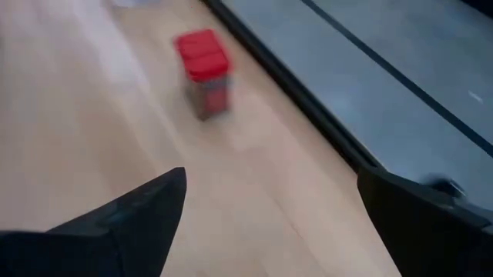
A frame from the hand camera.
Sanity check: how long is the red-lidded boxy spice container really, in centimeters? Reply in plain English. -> 9.3 cm or so.
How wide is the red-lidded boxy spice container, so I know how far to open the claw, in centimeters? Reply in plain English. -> 4.3 cm
